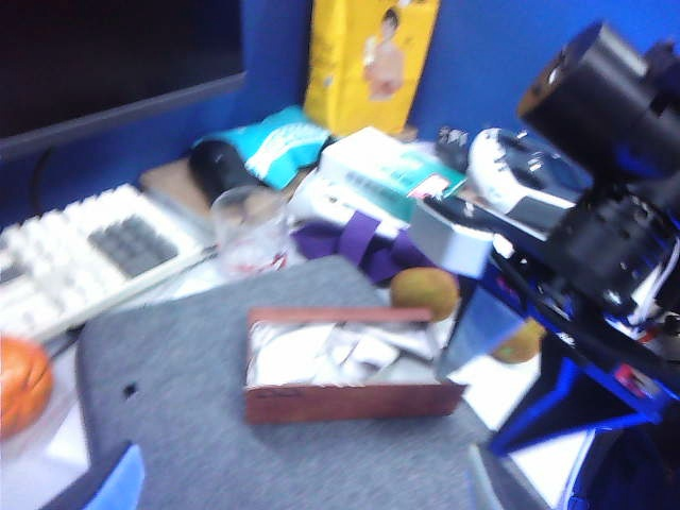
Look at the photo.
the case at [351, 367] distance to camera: 15.8 inches.
